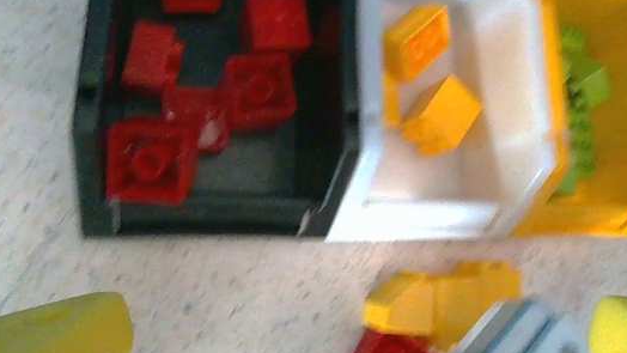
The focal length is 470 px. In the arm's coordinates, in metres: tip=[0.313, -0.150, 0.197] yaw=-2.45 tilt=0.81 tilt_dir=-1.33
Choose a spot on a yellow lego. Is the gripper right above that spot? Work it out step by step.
Yellow lego: at (417, 40)
Where the gripper would land: (220, 280)
Error right in the picture ≈ 0.108 m
Error up in the picture ≈ 0.151 m
Picture right, in the arm's axes = (cos(yaw), sin(yaw)) = (cos(-2.45), sin(-2.45)) = (-0.770, -0.638)
Picture up, in the arm's axes = (-sin(yaw), cos(yaw)) = (0.638, -0.770)
Move = error right · picture right + error up · picture up = 0.108 · (-0.770, -0.638) + 0.151 · (0.638, -0.770) = (0.013, -0.185) m
Goal = tip + move = (0.313, -0.150) + (0.013, -0.185) = (0.326, -0.335) m
Length of the move = √(0.013² + (-0.185)²) = 0.185 m
Lined up (within 0.02 m)? 0.185 ≥ 0.02, so no
